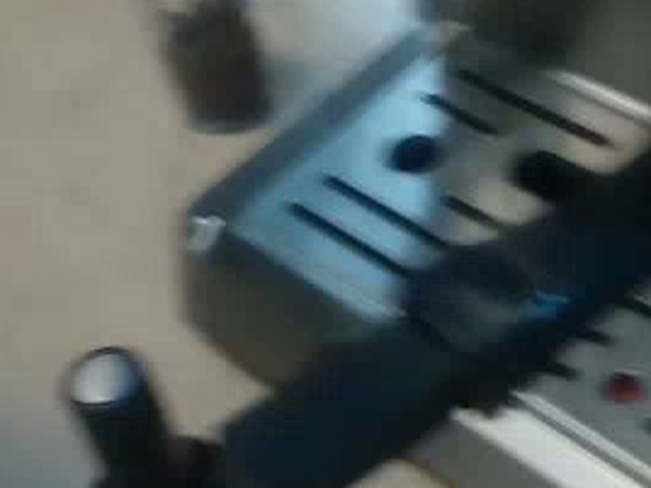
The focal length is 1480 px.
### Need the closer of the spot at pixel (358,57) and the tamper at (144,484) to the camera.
tamper at (144,484)

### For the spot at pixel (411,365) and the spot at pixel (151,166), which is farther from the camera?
spot at pixel (151,166)

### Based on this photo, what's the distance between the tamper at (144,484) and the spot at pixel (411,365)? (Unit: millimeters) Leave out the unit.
171

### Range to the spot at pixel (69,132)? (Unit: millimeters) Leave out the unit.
606

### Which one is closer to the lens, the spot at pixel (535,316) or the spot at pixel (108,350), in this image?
spot at pixel (535,316)

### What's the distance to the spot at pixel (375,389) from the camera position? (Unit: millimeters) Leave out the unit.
281

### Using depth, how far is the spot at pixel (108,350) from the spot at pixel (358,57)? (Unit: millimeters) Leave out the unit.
226

